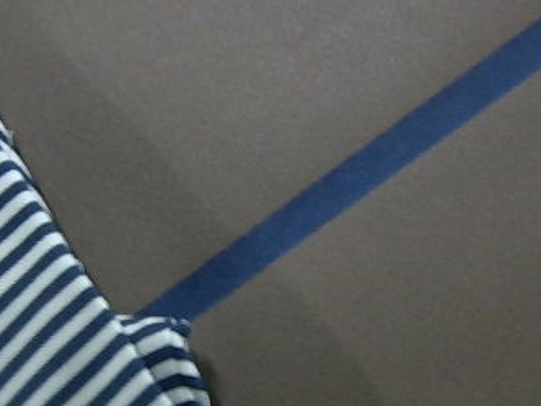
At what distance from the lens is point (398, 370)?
0.558 feet

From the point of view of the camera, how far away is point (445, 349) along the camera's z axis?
0.169 meters

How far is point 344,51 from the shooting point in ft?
0.617

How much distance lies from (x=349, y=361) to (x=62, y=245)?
0.069 metres

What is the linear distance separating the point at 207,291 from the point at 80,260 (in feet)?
0.113

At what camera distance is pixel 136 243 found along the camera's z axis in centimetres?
18.9

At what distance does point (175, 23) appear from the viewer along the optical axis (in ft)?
0.654

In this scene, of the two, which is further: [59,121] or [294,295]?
[59,121]

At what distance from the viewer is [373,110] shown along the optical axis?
184mm

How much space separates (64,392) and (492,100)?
116 mm

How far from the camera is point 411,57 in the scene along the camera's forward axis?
7.25 inches

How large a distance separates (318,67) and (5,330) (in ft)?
0.312

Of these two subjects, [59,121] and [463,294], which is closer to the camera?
[463,294]

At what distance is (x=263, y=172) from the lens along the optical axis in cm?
18.6

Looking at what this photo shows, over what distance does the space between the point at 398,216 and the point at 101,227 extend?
0.244 ft

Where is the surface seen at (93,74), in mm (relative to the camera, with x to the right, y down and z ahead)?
(-47, -34, 201)

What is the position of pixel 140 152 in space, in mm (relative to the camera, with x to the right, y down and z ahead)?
(-33, -13, 194)

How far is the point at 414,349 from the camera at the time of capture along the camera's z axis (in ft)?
0.559

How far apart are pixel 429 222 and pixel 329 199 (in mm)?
24

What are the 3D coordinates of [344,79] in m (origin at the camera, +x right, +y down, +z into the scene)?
(0.018, -0.031, 0.187)

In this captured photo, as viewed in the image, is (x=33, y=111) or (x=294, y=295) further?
(x=33, y=111)
